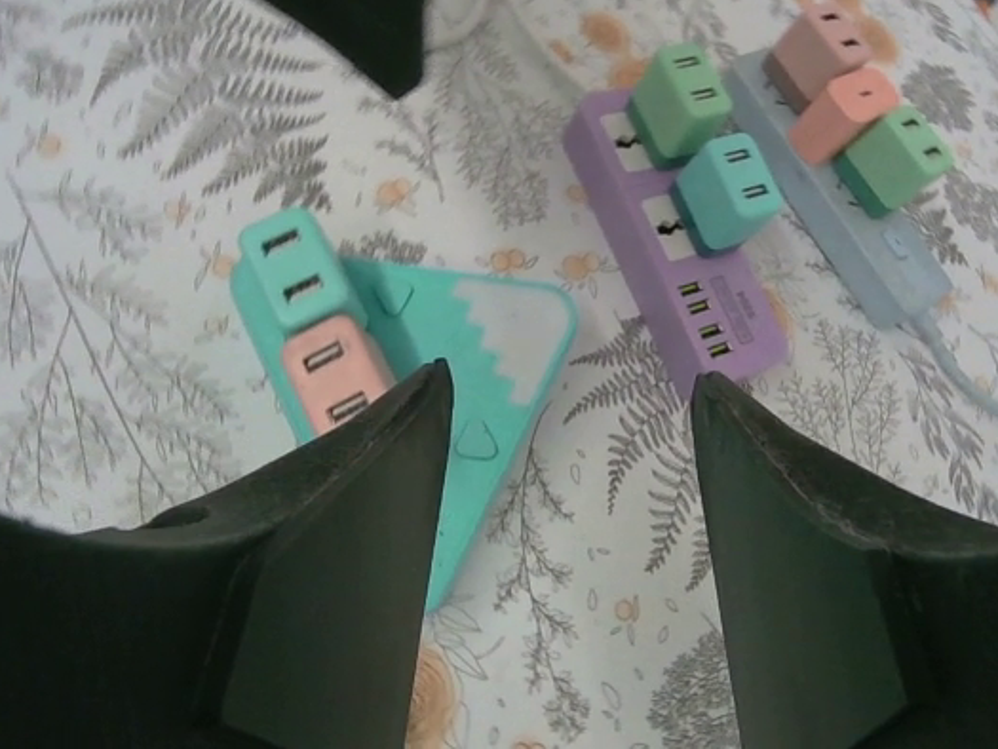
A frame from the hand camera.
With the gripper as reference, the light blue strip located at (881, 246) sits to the right.
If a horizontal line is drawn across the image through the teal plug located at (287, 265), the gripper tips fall below it.
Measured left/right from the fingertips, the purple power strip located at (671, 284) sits 4.3cm to the right.
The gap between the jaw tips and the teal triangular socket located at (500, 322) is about 14.9cm.
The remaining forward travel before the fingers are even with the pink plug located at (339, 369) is 4.9cm.
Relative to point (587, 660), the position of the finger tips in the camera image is higher.
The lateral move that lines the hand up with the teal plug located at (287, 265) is 9.4cm to the left.
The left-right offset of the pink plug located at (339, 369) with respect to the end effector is 7.4cm to the left.
